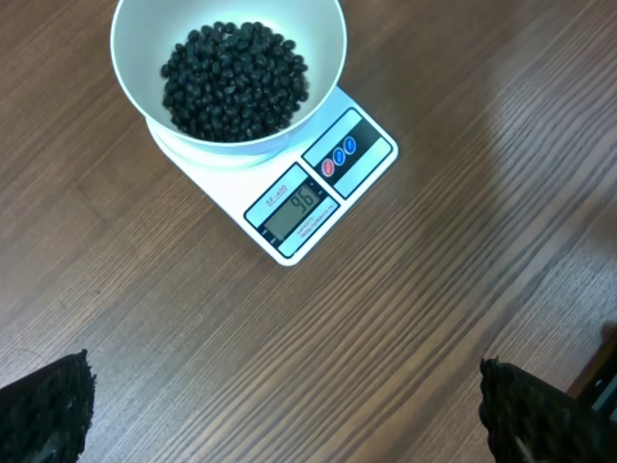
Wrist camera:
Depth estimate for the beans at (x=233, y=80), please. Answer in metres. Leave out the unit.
0.338
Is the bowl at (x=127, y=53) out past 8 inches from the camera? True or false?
True
